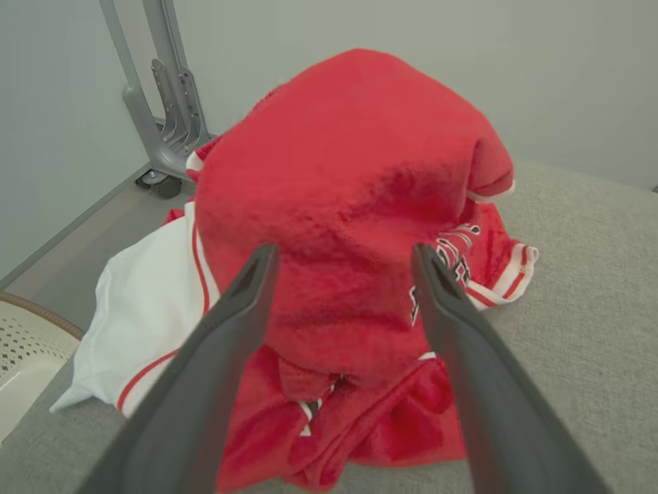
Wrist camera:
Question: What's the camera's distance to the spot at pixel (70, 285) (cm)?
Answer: Roughly 65.9 cm.

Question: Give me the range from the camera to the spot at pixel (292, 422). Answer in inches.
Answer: Roughly 5.4 in.

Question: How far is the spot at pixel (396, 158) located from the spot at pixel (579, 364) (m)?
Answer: Roughly 0.169 m.

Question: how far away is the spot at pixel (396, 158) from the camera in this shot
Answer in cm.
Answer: Roughly 10.6 cm.

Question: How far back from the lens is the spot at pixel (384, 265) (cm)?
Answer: Roughly 11.1 cm.

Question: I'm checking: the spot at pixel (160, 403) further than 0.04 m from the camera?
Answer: Yes.

